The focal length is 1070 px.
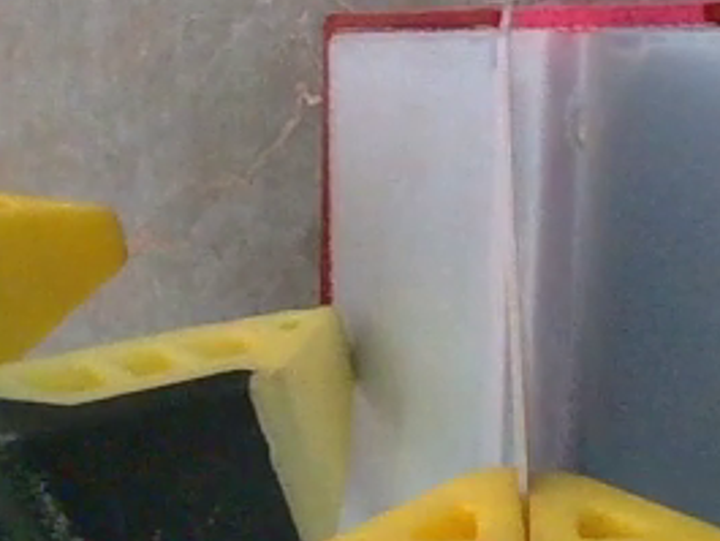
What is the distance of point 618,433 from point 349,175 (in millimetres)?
73

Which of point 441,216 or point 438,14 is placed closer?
point 441,216

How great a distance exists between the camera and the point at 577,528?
0.081 metres

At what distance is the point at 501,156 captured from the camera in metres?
0.135

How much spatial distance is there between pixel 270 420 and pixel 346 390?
0.087ft

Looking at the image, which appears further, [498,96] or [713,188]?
[498,96]

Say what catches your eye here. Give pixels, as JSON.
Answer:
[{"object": "thin pale credit card", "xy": [514, 240]}]

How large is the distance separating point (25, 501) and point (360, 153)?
0.072m

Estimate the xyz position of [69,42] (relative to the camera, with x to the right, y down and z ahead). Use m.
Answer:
(-0.113, -0.090, 0.431)

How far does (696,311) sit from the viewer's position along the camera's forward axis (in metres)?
0.112

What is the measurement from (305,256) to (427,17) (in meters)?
0.069

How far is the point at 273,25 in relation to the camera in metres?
0.244

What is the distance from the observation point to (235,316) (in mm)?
271

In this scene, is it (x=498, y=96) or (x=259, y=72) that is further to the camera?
(x=259, y=72)

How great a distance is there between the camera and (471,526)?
0.085 meters

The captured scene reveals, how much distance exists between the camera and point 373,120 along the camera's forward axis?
0.172 metres

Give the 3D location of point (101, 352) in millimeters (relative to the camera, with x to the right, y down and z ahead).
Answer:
(-37, 11, 164)

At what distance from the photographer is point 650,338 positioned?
0.119 meters
